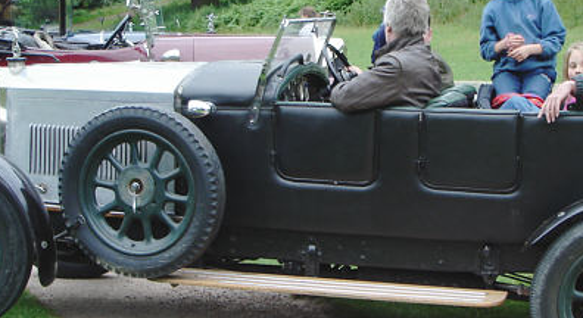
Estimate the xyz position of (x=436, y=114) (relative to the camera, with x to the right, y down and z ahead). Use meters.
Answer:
(0.67, -0.21, 4.39)

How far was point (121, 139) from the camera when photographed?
4629 millimetres

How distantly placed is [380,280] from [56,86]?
2036 mm

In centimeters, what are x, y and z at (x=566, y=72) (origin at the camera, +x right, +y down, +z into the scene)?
(140, -44, 482)

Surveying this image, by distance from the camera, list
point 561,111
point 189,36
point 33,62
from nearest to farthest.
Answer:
point 561,111 → point 33,62 → point 189,36

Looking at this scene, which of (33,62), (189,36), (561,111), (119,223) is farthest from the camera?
(189,36)

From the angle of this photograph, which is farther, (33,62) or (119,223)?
(33,62)

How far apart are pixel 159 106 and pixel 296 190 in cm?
85

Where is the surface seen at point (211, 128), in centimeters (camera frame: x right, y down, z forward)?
(-39, -15, 476)

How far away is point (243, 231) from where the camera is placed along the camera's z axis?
4.84m

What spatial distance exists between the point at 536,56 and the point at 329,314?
1.92 metres

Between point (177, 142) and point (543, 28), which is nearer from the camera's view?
point (177, 142)

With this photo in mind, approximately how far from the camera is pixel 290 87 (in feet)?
16.3

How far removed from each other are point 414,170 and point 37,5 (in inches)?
254

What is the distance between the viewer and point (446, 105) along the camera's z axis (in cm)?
459

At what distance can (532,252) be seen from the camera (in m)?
4.44

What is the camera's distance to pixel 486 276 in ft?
14.8

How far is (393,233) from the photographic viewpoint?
14.9ft

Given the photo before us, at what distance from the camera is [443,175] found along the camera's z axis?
4.41 metres

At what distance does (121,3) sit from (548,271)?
30.2m

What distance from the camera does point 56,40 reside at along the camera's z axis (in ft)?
31.4

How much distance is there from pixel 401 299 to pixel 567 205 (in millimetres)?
873

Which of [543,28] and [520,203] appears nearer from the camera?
[520,203]
